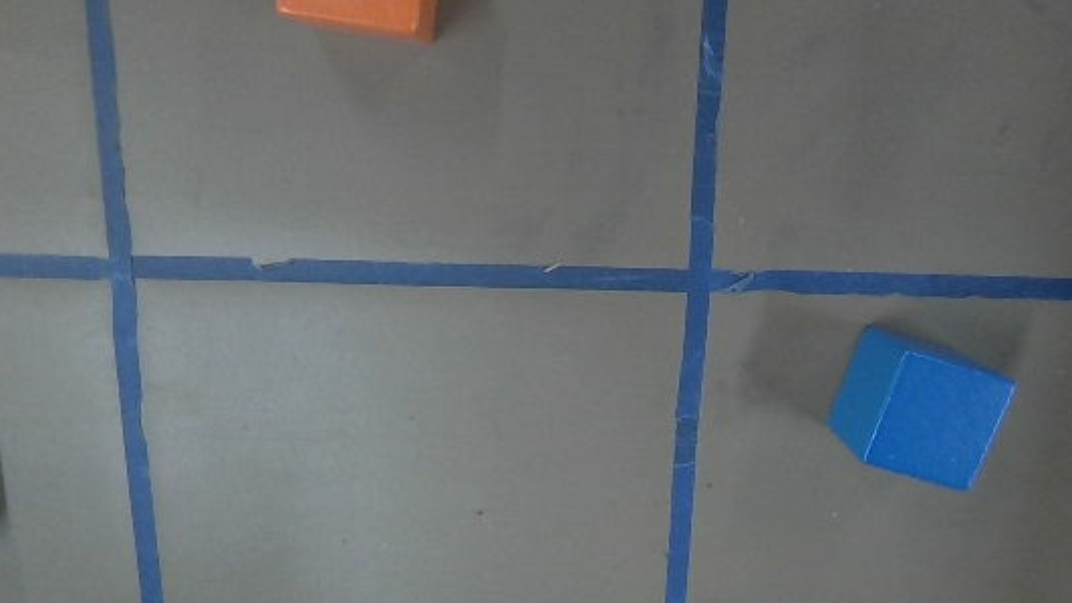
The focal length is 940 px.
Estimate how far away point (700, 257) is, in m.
0.402
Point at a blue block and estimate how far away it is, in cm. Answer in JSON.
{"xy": [919, 412], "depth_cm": 37.0}
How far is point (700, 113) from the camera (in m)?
0.385
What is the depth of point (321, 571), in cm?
43.8
